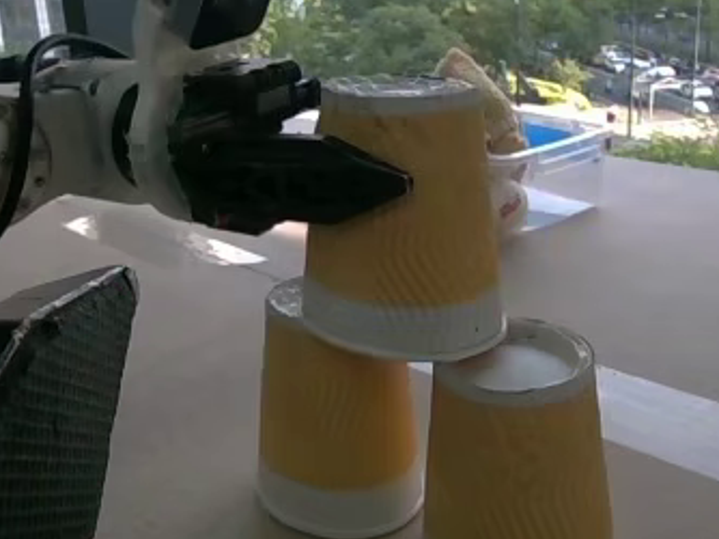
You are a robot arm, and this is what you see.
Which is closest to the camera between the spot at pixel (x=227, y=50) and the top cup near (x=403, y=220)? It's the top cup near (x=403, y=220).
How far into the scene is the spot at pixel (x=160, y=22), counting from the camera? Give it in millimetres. Estimated at 315 millimetres.
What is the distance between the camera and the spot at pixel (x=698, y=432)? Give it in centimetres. That's 37.6 centimetres.
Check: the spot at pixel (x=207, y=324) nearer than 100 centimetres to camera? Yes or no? yes
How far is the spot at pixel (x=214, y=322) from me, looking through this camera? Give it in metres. The camera is 0.513 metres from the spot at pixel (x=214, y=322).
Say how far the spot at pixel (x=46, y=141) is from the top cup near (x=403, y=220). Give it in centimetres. The distance is about 16.8 centimetres.
